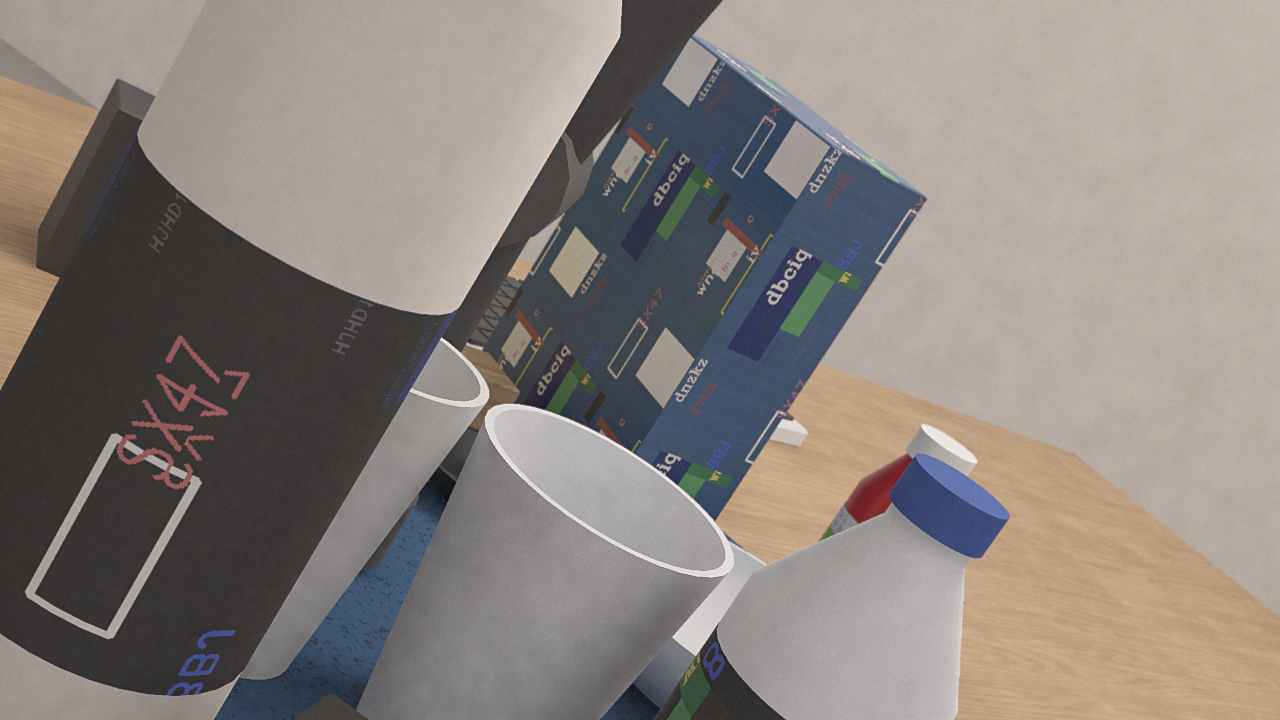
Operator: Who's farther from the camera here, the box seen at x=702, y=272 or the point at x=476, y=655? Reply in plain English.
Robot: Of the box seen at x=702, y=272 and the point at x=476, y=655, the one farther from the camera is the box seen at x=702, y=272.
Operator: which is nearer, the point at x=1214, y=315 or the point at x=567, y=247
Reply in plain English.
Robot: Of the point at x=1214, y=315 and the point at x=567, y=247, the lower depth value goes to the point at x=567, y=247.
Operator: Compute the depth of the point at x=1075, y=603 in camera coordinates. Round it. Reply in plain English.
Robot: The z-distance from the camera to the point at x=1075, y=603 is 1.23 m.
